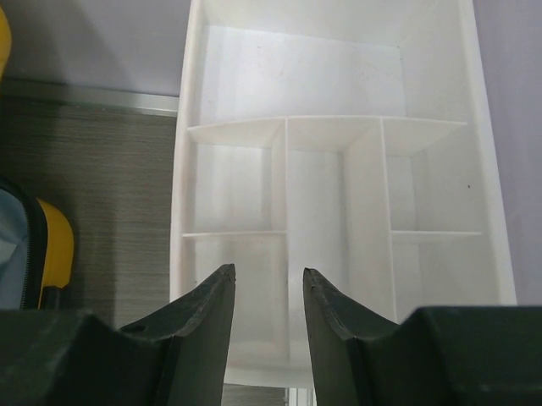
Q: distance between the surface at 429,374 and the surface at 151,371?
Approx. 4 centimetres.
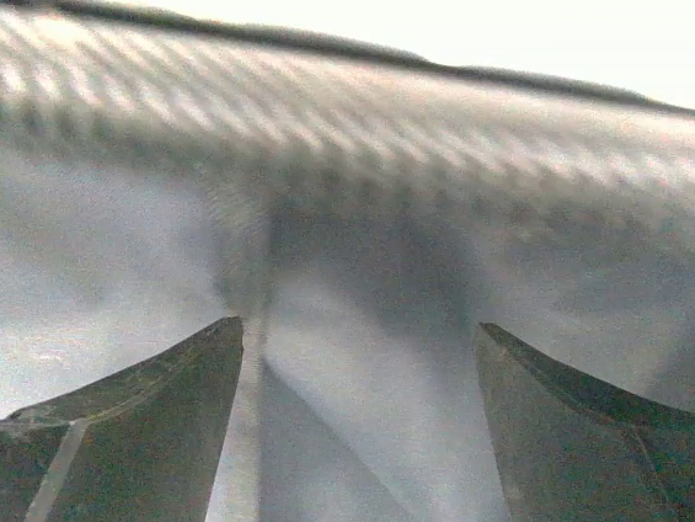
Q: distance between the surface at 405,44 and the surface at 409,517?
Approx. 18 centimetres.
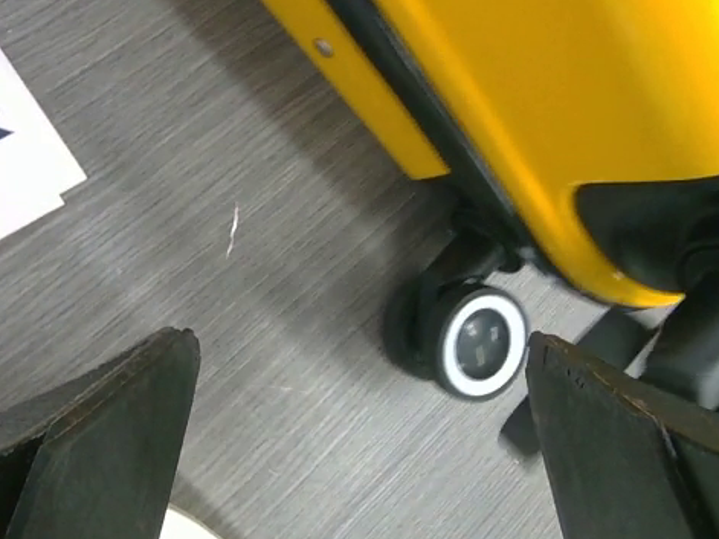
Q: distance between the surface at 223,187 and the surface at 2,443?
Approx. 20 centimetres.
